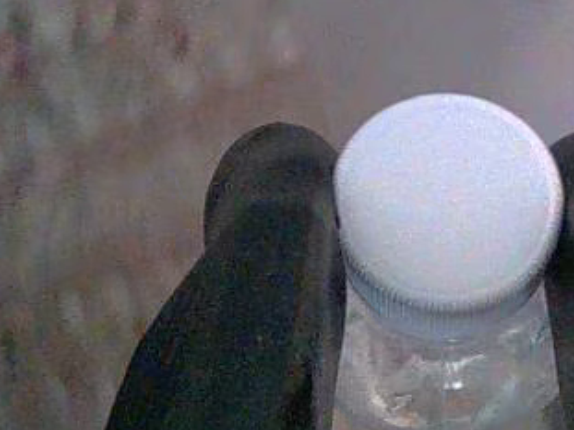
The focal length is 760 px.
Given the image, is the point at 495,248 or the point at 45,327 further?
the point at 45,327

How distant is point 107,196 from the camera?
717 mm

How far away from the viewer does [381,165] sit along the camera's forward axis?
8.7 cm

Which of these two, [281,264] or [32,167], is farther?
[32,167]

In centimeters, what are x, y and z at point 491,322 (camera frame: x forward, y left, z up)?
(8.8, -2.4, -1.3)

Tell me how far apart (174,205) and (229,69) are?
135mm

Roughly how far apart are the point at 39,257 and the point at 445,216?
706mm

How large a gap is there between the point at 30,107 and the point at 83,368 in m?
0.25

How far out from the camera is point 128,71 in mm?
687

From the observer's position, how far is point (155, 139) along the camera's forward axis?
694 millimetres

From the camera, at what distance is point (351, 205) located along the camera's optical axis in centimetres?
8.6

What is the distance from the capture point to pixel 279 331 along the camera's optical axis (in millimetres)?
64

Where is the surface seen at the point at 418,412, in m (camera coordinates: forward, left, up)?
(0.122, -0.021, -0.031)

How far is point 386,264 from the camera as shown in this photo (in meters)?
0.09

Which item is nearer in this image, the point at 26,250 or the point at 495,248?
the point at 495,248

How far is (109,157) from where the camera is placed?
709 mm
